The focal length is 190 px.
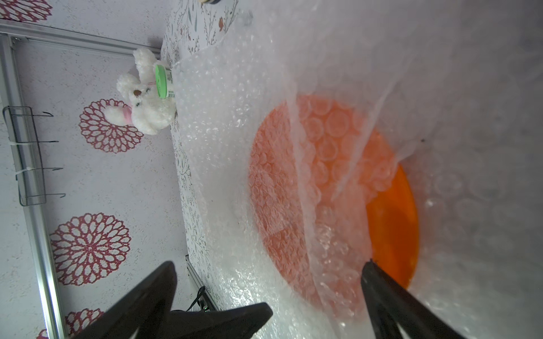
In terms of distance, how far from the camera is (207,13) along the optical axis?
0.972 ft

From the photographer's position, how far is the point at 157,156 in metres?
0.712

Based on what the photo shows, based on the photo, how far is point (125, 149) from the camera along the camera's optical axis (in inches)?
25.84

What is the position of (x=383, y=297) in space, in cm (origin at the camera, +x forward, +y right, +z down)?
(7.8, 4.8, 5.1)

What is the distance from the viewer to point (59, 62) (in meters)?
0.563

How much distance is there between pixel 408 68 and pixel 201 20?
13.37 inches

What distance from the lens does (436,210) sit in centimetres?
9.9

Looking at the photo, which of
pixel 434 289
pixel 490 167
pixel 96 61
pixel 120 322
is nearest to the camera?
pixel 120 322

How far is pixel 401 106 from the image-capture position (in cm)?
10.6

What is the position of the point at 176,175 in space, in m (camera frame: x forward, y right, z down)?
(0.748, -0.367, 0.030)

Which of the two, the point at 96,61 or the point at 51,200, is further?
the point at 96,61

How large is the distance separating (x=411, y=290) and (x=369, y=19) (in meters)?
0.154

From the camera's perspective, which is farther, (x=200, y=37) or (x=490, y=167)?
(x=200, y=37)

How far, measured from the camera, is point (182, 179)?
0.609 metres

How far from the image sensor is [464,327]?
0.317 feet

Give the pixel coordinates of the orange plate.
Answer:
(394, 223)

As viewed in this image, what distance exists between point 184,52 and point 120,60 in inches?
16.14

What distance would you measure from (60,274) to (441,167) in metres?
0.903
